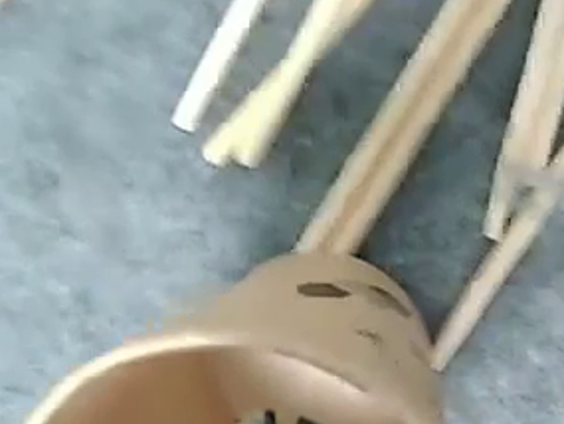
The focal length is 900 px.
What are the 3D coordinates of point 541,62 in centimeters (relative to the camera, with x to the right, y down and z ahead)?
(5.1, -3.0, 17.9)

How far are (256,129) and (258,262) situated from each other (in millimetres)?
30

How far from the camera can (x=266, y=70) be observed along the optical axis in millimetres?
197

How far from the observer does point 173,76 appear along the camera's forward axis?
0.20 meters

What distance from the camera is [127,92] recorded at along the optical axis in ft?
0.68

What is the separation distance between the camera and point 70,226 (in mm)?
219

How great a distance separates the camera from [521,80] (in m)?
0.18

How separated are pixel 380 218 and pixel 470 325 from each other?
1.23 inches

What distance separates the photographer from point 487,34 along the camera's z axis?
18.2cm

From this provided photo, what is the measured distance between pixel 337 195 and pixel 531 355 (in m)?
0.06

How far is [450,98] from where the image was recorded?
0.620 ft

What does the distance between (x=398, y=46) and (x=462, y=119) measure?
0.02 meters

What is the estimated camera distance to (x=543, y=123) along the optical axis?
0.18 metres

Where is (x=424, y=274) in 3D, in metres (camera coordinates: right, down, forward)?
(0.032, 0.014, 0.200)

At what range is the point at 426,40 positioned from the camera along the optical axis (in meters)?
0.18

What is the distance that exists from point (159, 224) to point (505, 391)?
0.292 feet

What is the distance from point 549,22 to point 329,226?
0.06m

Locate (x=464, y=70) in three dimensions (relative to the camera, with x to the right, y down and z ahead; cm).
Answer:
(3.8, -2.9, 18.7)
